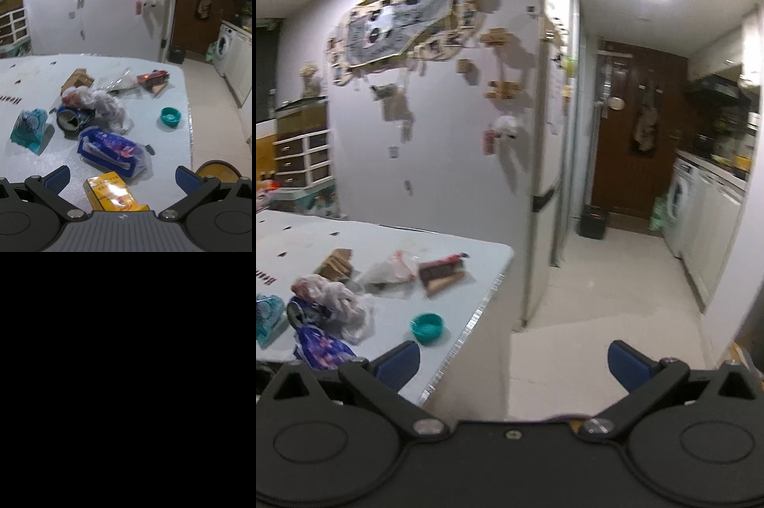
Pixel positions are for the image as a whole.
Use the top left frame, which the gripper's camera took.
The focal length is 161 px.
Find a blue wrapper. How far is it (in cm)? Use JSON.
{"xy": [110, 149], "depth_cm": 26.6}
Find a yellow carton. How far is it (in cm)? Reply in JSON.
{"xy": [111, 192], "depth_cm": 22.8}
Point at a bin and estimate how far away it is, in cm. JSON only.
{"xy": [218, 167], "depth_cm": 58.3}
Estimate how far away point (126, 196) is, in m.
0.227
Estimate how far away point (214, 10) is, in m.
1.952
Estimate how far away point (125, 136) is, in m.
0.339
